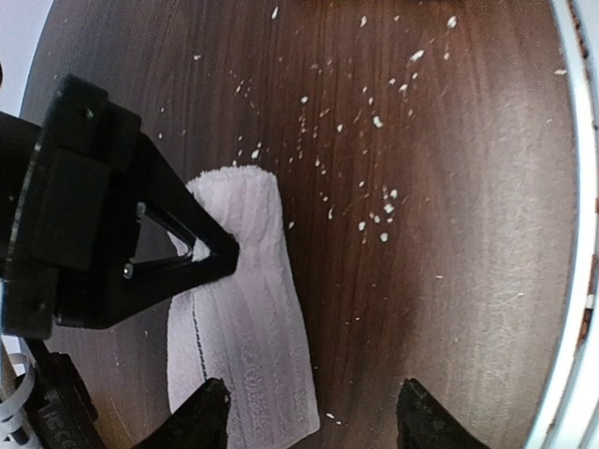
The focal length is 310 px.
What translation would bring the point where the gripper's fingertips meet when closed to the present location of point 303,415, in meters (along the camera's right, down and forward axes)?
(-0.003, 0.050, 0.065)

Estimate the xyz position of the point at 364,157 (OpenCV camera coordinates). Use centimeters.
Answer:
(3.0, -4.1, 16.3)

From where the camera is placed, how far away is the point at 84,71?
0.880 feet

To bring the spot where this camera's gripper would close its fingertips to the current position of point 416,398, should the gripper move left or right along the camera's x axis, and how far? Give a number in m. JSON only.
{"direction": "right", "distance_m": 0.031}

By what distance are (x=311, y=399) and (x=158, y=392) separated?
15.0cm

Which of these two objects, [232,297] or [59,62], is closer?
[232,297]

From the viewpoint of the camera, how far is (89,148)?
0.198 feet

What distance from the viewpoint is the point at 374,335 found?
0.163 meters

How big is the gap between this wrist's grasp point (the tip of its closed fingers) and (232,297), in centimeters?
6.5

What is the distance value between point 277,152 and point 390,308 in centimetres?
10.9

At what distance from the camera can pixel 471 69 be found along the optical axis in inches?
5.49

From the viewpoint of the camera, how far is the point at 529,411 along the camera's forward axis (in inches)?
5.13

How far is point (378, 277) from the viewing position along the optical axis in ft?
0.531

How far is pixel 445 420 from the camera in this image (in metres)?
0.065

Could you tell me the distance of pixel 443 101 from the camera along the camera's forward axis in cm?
14.6

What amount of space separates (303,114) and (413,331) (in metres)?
0.136

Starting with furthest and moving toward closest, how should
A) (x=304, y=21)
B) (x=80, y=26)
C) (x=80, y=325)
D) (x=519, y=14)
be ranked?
(x=80, y=26), (x=304, y=21), (x=519, y=14), (x=80, y=325)

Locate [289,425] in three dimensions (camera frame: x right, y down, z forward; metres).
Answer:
(-0.010, 0.103, 0.149)

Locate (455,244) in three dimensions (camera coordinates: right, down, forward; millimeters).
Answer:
(75, 5, 147)

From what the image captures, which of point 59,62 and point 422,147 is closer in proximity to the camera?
point 422,147

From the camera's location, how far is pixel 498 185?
0.454 ft

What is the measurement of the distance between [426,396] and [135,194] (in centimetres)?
10.7

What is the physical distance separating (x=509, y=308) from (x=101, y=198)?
17.7 cm

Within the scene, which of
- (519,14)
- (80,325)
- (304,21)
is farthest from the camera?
(304,21)

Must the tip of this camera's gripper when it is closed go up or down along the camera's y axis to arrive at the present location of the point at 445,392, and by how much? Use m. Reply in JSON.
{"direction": "down", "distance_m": 0.035}

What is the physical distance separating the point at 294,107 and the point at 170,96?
10.9cm

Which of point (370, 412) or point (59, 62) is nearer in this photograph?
point (370, 412)
